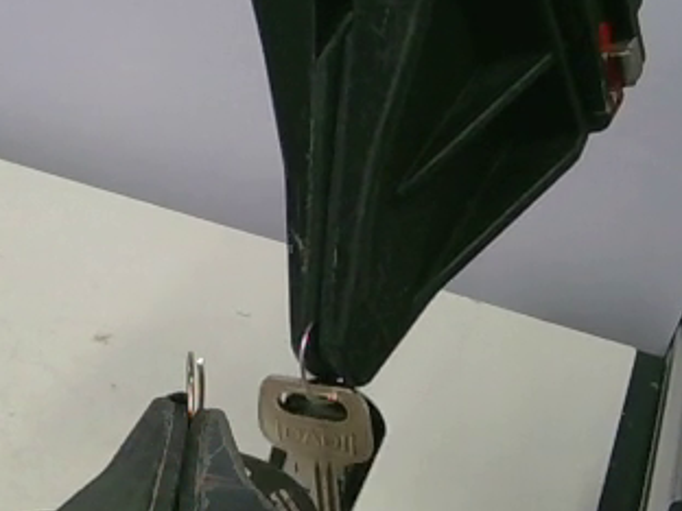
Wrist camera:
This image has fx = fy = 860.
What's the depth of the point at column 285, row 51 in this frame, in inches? 7.1 in
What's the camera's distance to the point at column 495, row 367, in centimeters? 57.9 cm
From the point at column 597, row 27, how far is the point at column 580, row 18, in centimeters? 0.8 cm
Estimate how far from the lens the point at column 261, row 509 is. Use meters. 0.094 m
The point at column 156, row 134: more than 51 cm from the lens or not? yes
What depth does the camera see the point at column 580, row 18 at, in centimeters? 18.6 cm
